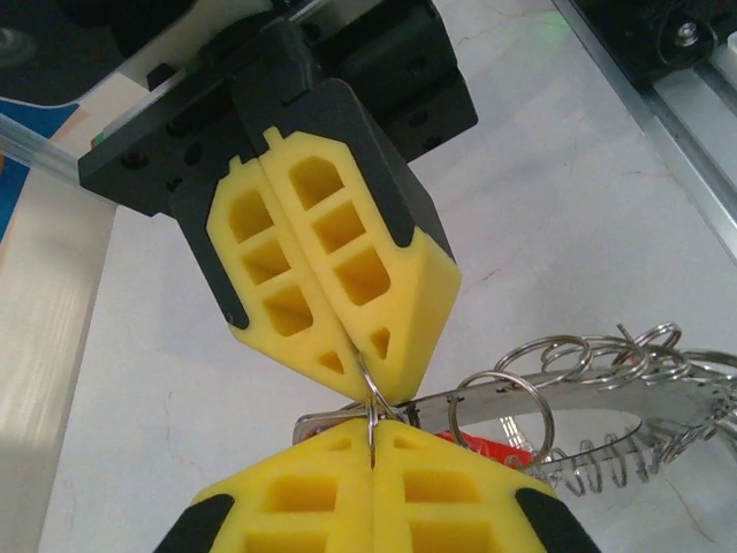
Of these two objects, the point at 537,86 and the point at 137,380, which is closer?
the point at 537,86

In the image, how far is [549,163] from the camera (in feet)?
1.01

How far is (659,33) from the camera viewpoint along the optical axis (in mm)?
271

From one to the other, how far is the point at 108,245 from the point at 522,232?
678 millimetres

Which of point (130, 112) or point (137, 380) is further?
point (137, 380)

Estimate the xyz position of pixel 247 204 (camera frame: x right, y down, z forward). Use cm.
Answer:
(-2.9, -1.7, 10.6)

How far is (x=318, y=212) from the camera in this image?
0.323ft

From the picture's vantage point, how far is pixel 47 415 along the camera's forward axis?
0.59 m

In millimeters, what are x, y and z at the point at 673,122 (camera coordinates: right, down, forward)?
(183, -92, 270)

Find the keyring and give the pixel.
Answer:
(551, 417)

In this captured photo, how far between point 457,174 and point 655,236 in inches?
5.81

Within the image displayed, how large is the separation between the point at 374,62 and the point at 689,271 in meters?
0.21

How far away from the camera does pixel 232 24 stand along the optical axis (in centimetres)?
11.4

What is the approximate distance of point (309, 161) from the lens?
99 millimetres

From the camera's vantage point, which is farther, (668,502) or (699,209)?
(699,209)

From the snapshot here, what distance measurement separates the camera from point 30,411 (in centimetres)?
58.1

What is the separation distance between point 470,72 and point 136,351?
1.573 ft

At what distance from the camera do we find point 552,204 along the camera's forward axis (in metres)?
0.29
